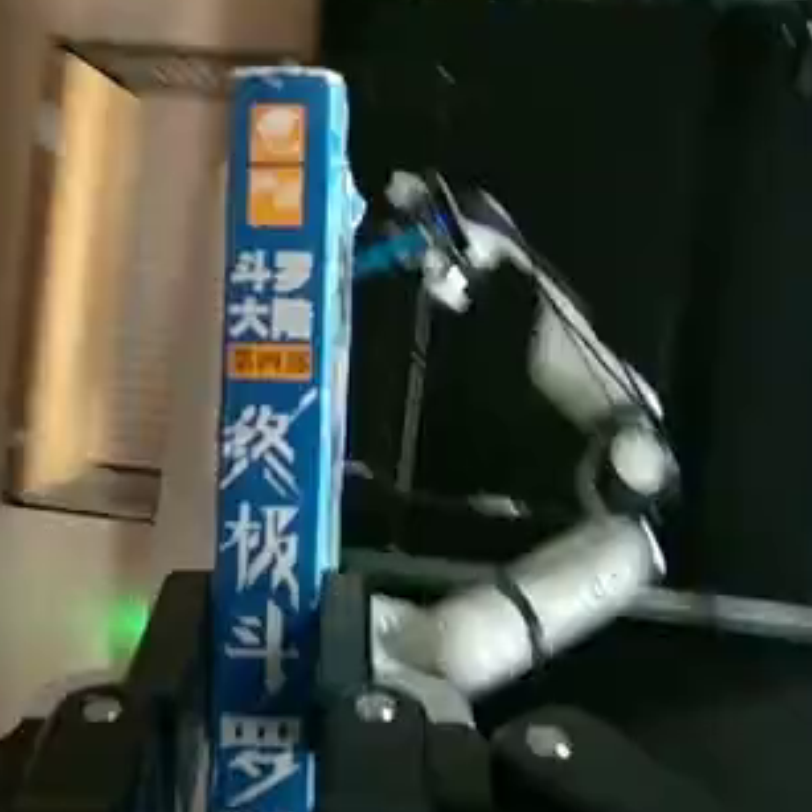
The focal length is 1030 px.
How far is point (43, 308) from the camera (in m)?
0.660
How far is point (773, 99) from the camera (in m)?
1.791
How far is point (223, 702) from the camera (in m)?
0.133
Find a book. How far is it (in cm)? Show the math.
Position in the image: (281, 490)
Opposite edges: (217, 488), (338, 492)
Span in pixels = √((338 - 217)² + (492 - 488)²) = 121 px
True span ≈ 1.6 cm
Depth = focal length · true span / span in pixels = 1030 · 1.6 / 121 = 13.6 cm
